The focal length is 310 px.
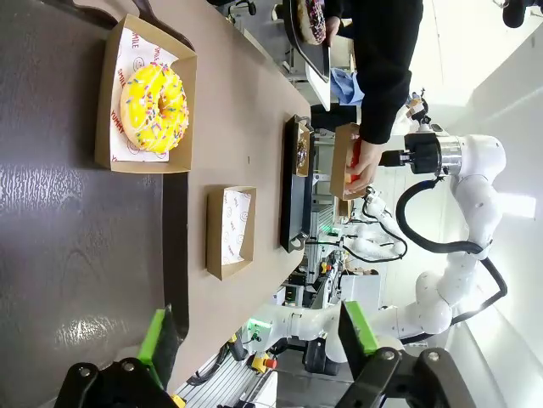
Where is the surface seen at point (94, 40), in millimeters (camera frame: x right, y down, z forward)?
(-163, -161, 229)

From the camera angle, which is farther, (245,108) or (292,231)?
(292,231)

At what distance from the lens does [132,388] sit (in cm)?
8.0

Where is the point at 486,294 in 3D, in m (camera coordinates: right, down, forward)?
(2.604, 0.996, 2.890)

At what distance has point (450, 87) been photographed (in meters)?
3.849

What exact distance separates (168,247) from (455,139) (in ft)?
2.012

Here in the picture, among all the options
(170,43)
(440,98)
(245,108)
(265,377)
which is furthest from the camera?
(440,98)

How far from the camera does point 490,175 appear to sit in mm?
562

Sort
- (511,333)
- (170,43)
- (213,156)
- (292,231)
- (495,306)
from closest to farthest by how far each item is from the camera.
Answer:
(170,43)
(213,156)
(292,231)
(511,333)
(495,306)

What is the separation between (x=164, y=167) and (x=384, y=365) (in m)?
0.299

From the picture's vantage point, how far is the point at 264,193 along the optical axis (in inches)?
28.60

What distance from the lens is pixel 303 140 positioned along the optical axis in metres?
0.867

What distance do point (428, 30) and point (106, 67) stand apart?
482.2cm

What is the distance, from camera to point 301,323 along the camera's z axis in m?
1.024

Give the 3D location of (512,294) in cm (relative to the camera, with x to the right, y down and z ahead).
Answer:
(242.7, 83.2, 226.6)

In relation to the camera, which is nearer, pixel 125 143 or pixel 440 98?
pixel 125 143

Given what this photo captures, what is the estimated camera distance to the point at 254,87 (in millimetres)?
623

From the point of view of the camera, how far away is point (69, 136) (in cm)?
22.5

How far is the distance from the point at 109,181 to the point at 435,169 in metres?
0.614

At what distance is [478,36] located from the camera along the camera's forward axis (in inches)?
115.99

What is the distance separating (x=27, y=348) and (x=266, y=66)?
0.710 m

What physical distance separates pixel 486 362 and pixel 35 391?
3.689m

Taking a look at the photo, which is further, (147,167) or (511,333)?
(511,333)
